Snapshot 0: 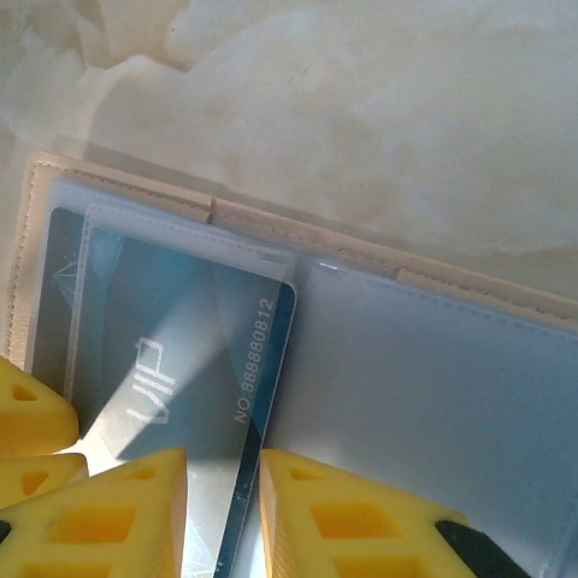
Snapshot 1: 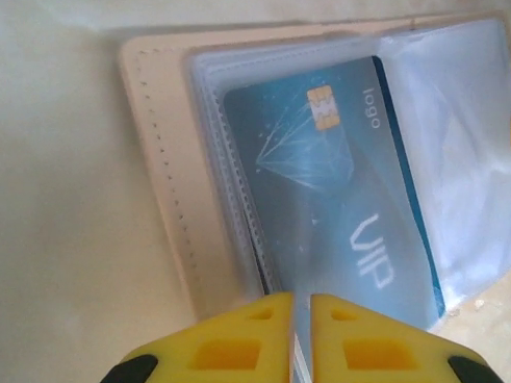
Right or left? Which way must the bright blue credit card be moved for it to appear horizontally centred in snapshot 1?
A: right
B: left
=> B
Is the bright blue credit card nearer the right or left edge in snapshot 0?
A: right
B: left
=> B
